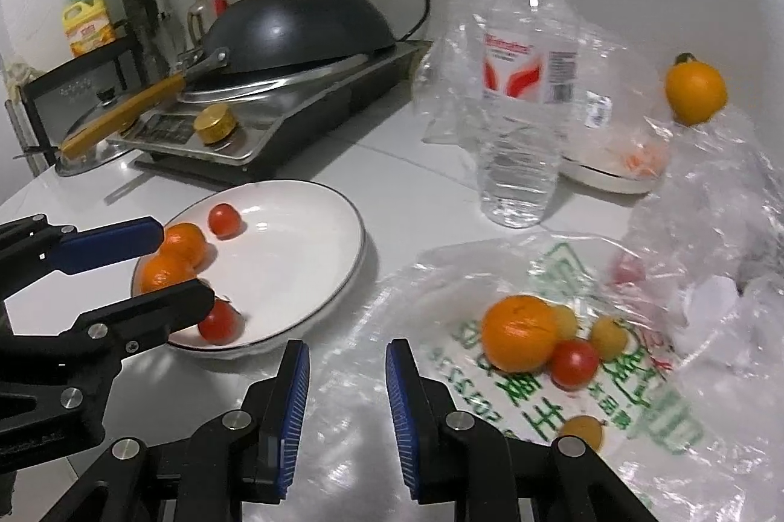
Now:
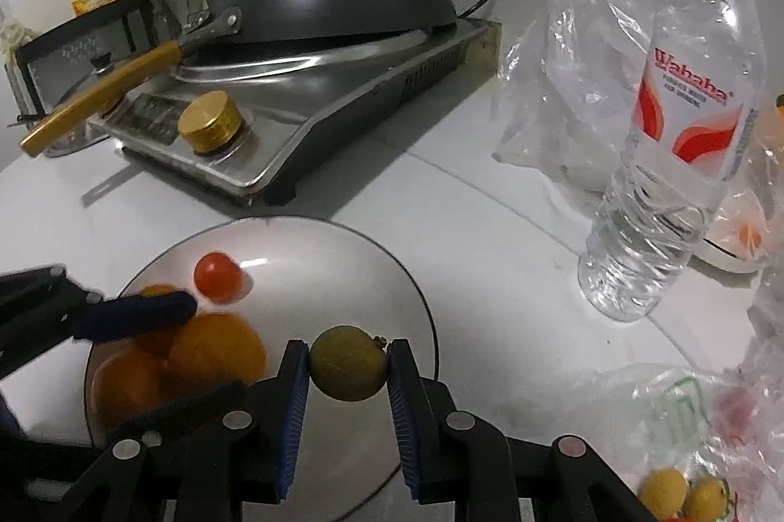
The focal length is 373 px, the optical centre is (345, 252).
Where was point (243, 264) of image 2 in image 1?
[240, 211]
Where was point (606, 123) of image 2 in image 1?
[479, 93]
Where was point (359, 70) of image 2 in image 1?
[316, 86]
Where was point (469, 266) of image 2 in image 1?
[397, 205]
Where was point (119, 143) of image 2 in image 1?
[130, 160]
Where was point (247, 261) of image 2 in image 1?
[243, 209]
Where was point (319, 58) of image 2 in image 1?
[287, 80]
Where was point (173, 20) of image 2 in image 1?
[161, 60]
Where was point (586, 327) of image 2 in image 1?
[487, 234]
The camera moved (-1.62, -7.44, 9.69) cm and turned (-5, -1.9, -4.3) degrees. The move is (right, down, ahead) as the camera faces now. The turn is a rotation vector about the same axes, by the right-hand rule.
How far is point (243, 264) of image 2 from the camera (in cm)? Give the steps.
Match in image 1: (240, 211)
Lens distortion: small
Corrected for the turn = (240, 211) rotated by (5, 1.9, 4.3) degrees = (256, 171)
Parallax in y = 171 - 264 = -93 px
Pixels from centre = 171 - 252 = -81 px
Depth = (focal length * move down - pixels from centre * move ahead) / parallax = (373 * (-7.44) - (-81) * 9.69) / (-93) = (-2775.12 - (-784.89)) / (-93) = -1990.23 / (-93) = 21.4 cm
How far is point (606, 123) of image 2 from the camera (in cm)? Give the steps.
Match in image 1: (479, 93)
Lens distortion: too large to triangulate
Depth by eye ~ 17.9 cm
